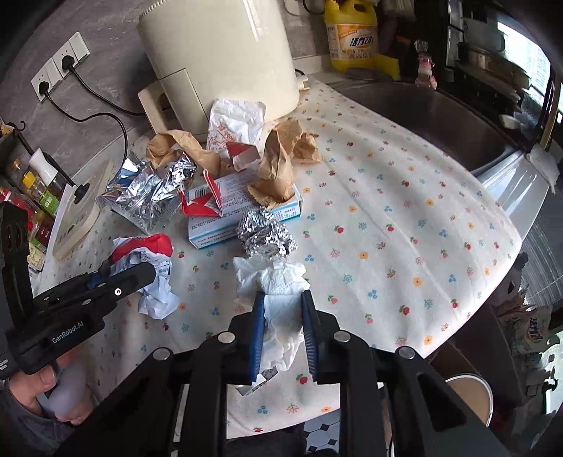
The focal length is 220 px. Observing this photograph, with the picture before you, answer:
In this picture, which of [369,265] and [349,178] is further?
[349,178]

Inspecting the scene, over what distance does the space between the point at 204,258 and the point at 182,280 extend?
3.0cm

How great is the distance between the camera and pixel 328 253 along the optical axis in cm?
17.2

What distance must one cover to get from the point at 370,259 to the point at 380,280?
0.019 metres

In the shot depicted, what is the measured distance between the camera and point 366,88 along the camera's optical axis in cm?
36.6

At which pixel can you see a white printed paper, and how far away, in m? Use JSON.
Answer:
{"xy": [233, 123], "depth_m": 0.236}

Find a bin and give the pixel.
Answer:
[468, 390]

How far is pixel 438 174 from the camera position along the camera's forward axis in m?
0.182

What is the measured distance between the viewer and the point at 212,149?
0.242 metres

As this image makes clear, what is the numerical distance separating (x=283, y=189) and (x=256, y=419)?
17.8 cm

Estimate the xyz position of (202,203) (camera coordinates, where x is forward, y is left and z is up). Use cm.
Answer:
(19.2, 7.4, 3.6)

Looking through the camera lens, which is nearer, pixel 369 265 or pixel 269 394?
pixel 269 394

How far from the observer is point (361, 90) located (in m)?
0.366

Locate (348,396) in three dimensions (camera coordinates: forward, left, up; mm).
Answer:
(46, -19, -43)

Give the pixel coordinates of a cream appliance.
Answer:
[218,59]

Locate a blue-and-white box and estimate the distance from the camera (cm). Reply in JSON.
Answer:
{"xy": [225, 225], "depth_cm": 18.1}

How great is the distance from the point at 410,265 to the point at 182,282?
199 mm

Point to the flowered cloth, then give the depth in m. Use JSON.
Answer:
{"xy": [387, 210], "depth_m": 0.181}

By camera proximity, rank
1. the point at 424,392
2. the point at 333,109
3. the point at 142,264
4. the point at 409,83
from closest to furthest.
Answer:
the point at 424,392
the point at 142,264
the point at 333,109
the point at 409,83

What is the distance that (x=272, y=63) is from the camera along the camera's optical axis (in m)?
0.219

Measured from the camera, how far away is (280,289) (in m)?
0.116

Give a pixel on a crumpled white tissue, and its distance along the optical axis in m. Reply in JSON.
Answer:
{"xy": [277, 281], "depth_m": 0.118}

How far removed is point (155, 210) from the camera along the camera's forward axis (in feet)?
0.637
